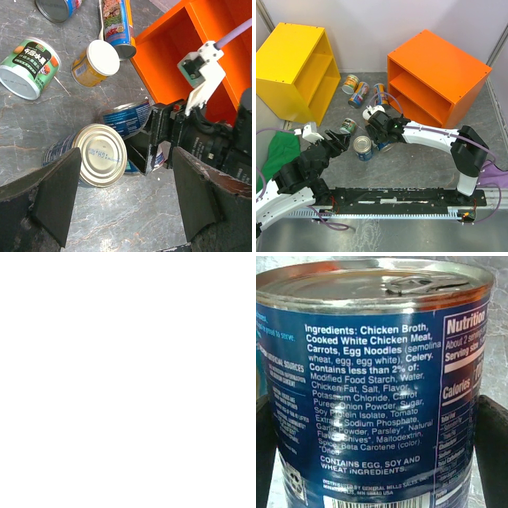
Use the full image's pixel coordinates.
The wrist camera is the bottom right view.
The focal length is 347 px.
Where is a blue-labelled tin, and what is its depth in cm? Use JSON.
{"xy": [374, 403], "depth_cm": 9.9}
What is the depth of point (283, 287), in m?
0.124
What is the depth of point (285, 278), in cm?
13.7
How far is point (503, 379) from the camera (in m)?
0.222
